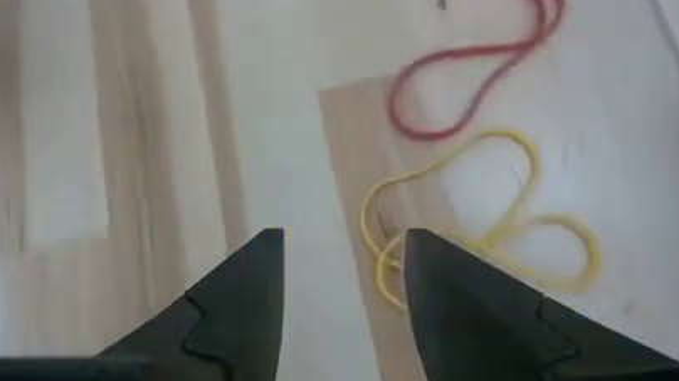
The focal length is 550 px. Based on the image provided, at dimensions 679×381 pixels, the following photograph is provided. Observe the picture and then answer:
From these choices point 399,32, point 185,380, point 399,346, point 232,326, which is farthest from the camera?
point 399,32

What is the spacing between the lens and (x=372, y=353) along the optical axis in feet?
0.63

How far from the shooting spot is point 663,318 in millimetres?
190

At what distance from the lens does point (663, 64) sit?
207mm

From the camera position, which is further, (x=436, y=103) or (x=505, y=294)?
(x=436, y=103)

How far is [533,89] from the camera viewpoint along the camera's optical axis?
0.21 metres

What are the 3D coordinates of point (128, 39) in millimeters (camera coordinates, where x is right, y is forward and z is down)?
(-88, 218, -63)

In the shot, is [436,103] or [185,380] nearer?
[185,380]

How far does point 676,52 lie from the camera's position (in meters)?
0.21

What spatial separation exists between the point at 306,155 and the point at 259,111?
2.6 cm

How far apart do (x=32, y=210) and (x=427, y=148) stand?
15.5 centimetres

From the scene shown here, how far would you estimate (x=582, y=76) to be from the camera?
0.21 metres

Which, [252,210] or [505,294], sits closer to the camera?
[505,294]

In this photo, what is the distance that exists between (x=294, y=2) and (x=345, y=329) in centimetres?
12.9

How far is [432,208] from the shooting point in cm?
20.0

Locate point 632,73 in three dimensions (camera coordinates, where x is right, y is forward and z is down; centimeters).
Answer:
(10.8, 20.7, -4.4)

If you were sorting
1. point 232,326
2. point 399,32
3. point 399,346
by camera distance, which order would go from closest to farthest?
1. point 232,326
2. point 399,346
3. point 399,32

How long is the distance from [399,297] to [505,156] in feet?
0.21

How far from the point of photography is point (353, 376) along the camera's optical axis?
0.19 metres

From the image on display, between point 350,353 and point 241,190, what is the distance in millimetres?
70

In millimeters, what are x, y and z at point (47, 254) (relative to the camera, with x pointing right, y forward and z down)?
(-112, 202, 25)

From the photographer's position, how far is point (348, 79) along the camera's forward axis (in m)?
0.21

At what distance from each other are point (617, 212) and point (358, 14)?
11.9 cm
